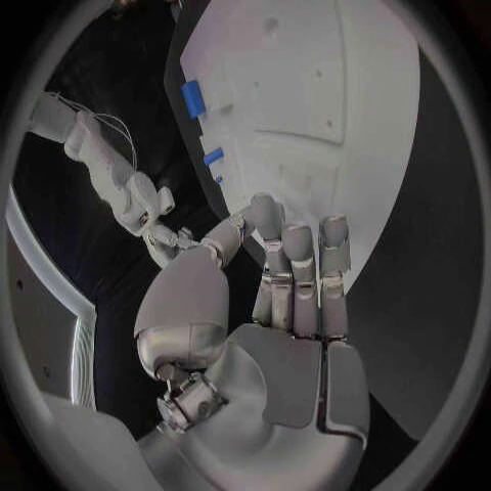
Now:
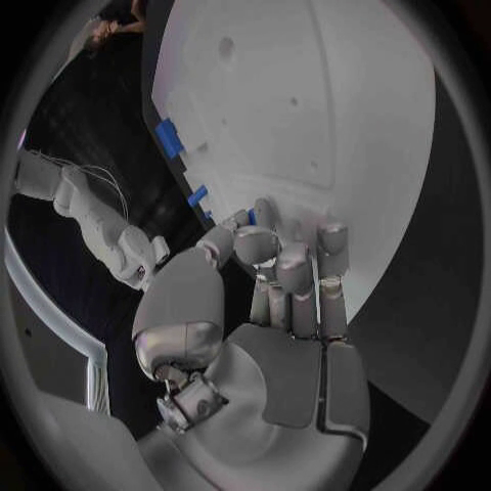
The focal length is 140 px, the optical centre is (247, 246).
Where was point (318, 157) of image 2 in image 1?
[333, 117]
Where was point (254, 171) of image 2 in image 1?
[275, 131]
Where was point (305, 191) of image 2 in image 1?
[318, 150]
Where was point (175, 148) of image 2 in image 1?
[197, 108]
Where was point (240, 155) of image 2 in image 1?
[264, 116]
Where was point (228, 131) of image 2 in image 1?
[257, 93]
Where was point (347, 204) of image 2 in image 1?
[353, 161]
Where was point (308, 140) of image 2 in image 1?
[326, 104]
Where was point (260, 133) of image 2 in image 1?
[286, 96]
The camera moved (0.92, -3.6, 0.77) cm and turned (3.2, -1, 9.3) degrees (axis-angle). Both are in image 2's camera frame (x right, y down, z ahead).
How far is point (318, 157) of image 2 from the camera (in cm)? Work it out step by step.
Match in image 1: (333, 117)
Lens distortion: too large to triangulate
Depth ≈ 6.4 cm
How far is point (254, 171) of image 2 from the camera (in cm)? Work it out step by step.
Match in image 1: (275, 131)
Lens distortion: too large to triangulate
Depth ≈ 11.8 cm
